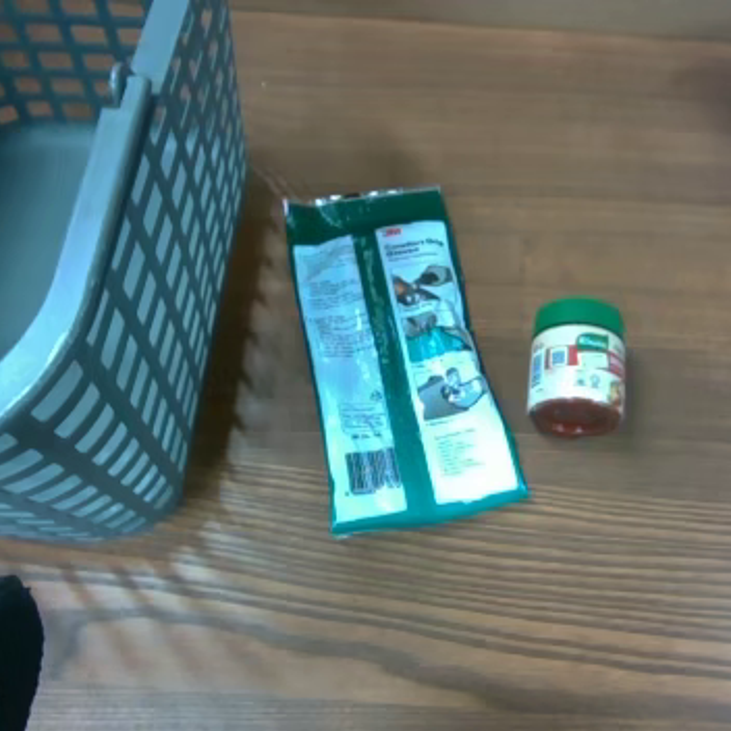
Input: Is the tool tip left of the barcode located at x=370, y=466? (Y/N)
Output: N
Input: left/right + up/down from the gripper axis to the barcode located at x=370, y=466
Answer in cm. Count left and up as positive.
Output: (3.5, -19.3)
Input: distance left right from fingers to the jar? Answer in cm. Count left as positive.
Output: -10.7
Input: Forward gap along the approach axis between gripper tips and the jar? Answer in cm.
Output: 35.0
